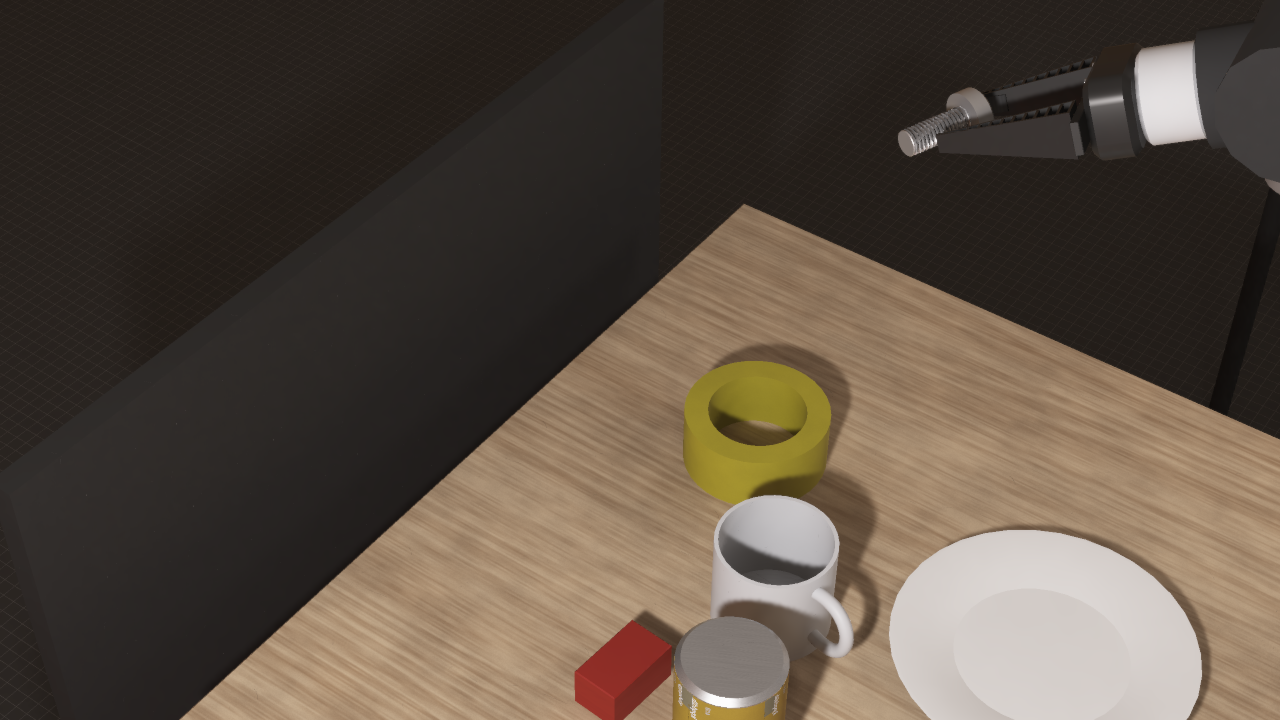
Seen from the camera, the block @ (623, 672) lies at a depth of 1.4m.
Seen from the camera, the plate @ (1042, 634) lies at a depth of 1.4m.
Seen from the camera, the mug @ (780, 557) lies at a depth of 1.5m.
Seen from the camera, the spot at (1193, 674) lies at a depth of 1.4m.
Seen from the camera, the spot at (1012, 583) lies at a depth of 1.5m.
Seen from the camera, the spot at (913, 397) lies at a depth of 1.6m.
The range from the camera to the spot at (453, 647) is 1.4m.
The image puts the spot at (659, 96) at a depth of 1.8m.
